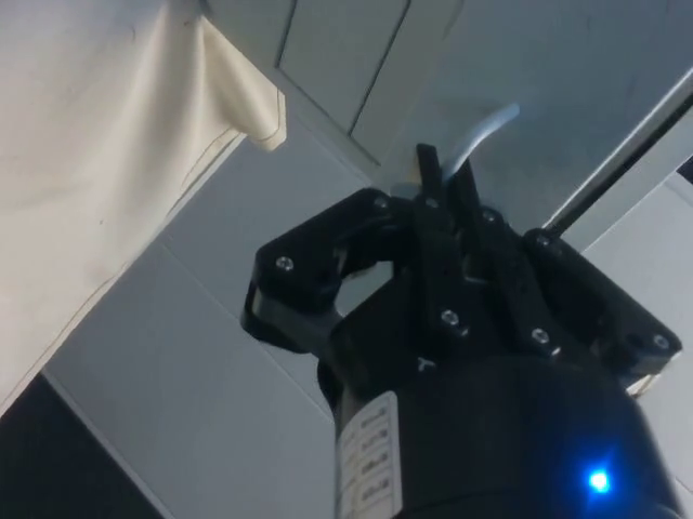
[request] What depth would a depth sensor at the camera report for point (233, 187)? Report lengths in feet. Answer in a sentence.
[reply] Measured from the camera, point (233, 187) is 4.6 feet away.
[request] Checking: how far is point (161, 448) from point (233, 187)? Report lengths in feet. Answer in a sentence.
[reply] Between point (161, 448) and point (233, 187), the distance is 1.9 feet.
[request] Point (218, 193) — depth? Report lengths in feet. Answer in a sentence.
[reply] The depth of point (218, 193) is 4.7 feet.
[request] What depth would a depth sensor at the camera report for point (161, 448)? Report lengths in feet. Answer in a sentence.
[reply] Point (161, 448) lies at roughly 4.7 feet from the camera.
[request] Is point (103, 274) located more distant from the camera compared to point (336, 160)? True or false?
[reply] False
